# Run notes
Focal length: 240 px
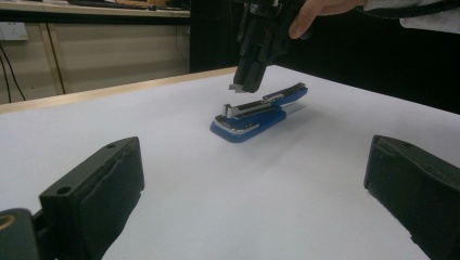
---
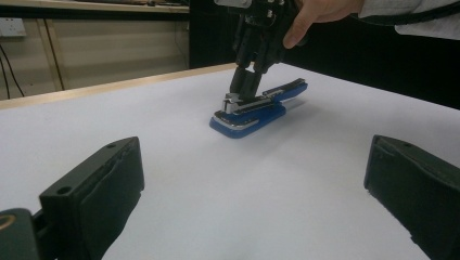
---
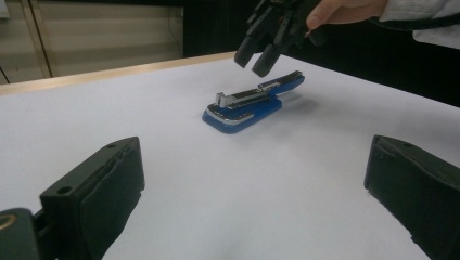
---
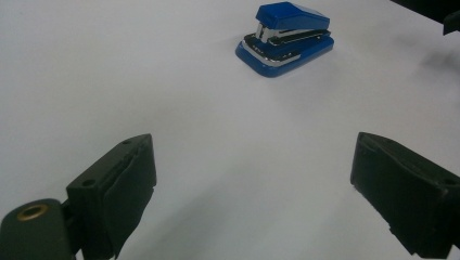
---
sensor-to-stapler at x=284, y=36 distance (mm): 246
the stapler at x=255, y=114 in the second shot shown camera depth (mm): 346
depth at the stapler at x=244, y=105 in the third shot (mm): 325
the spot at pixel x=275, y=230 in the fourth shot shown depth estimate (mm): 143
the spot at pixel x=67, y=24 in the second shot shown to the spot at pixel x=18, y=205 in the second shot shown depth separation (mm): 1010
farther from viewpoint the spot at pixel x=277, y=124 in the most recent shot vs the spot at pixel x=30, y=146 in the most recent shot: spot at pixel x=277, y=124 in the most recent shot
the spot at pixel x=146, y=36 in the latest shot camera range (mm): 244
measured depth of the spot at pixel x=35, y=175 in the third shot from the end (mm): 217
